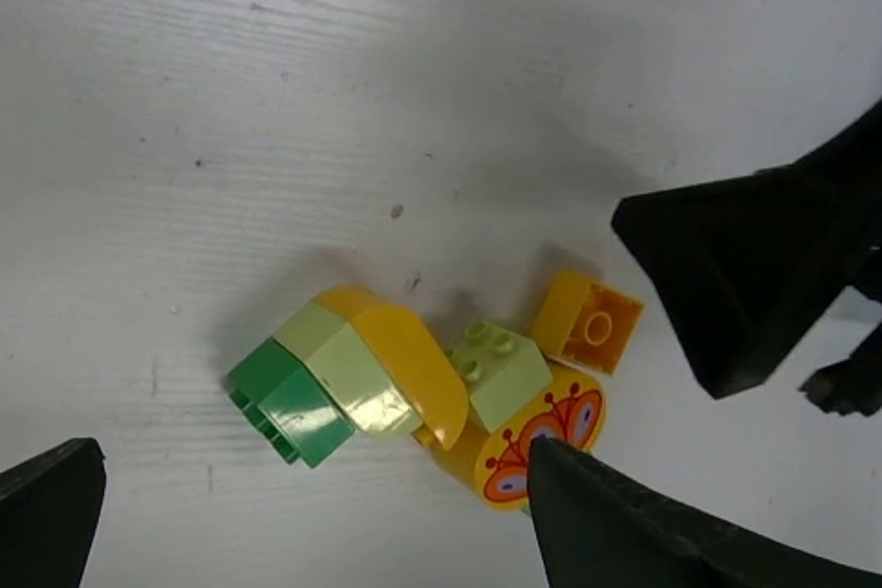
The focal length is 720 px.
Horizontal alignment with the smooth orange arch at <410, 376> requires moving which way, left or right?
Answer: right
Horizontal alignment with the square orange brick at <590, 317> requires moving which way, left or right?
Answer: right
Does the TCP fall short of the square orange brick at <590, 317> after 22 cm along its heading? Return a boolean.
Answer: false
Project the fingertip-to-smooth orange arch at <410, 376> vector onto the approach axis: how long is it? I need it in cm. Leave out the unit.
Answer: 7
